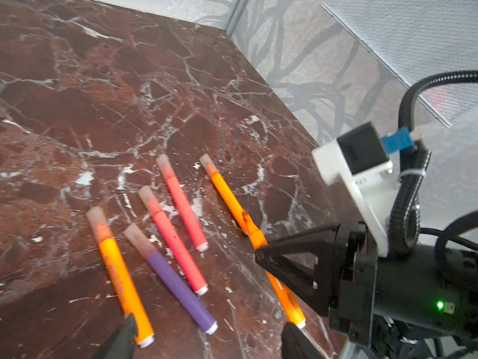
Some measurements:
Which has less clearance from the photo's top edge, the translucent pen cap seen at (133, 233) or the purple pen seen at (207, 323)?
The translucent pen cap.
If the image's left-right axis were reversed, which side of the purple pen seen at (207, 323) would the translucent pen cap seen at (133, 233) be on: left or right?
Right.
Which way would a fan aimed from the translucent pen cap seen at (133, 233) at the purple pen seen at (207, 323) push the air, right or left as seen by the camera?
Right.
